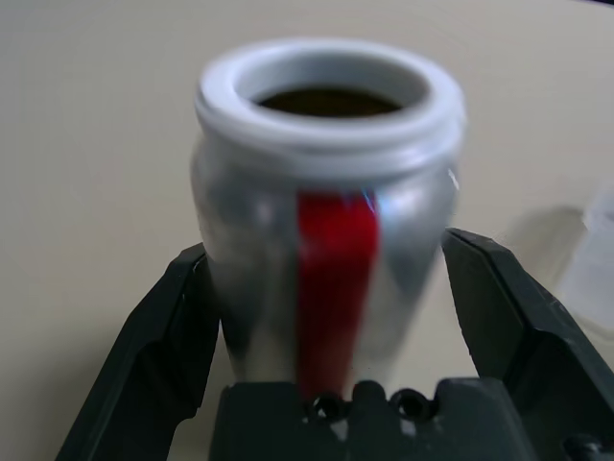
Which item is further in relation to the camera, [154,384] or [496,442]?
[154,384]

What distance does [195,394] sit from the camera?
87mm

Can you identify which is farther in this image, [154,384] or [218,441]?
[154,384]

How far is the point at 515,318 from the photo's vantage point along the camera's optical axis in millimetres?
82

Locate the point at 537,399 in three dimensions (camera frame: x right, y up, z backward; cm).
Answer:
(4.8, -3.5, -7.9)

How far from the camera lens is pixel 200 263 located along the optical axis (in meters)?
0.103

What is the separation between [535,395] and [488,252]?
3.6 centimetres

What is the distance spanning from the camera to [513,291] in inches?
3.41

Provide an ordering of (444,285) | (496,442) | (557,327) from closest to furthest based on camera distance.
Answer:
(496,442), (557,327), (444,285)

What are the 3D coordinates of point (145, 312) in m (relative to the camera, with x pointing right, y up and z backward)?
(-0.037, -0.018, -0.085)

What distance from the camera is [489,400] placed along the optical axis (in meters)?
0.063

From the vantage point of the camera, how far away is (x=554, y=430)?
7.3cm

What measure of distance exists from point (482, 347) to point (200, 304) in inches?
2.90

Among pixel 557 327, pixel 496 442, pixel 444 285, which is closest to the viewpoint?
pixel 496 442

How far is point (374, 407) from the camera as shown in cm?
6.1

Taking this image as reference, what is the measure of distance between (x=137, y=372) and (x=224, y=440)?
28 mm

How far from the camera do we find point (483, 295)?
0.097 m

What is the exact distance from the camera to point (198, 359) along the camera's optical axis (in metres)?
0.091

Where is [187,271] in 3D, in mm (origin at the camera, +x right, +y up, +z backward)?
(-32, -10, -99)

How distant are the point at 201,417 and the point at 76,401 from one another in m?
0.045

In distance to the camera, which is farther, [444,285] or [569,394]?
[444,285]
